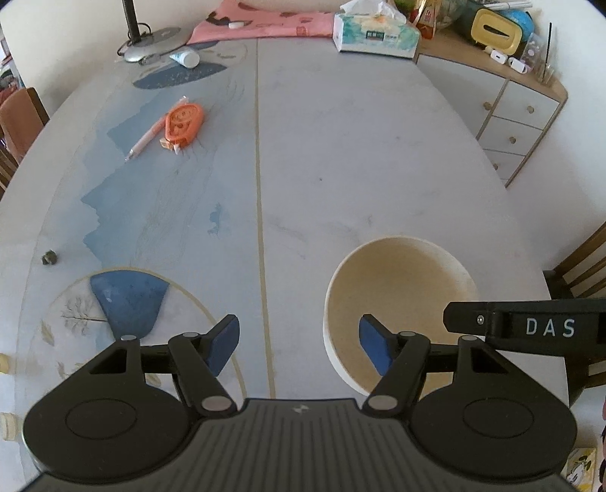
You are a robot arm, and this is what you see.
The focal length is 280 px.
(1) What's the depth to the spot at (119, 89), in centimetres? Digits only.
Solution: 40.1
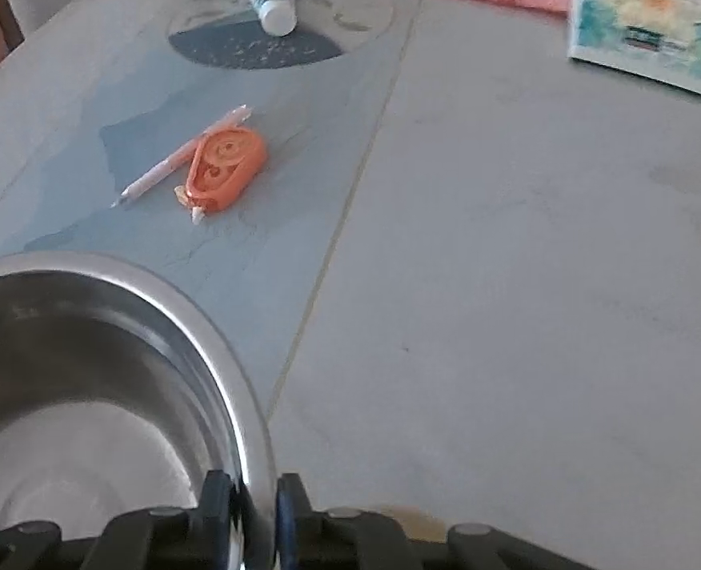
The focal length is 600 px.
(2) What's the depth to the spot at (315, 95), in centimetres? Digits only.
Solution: 49.3
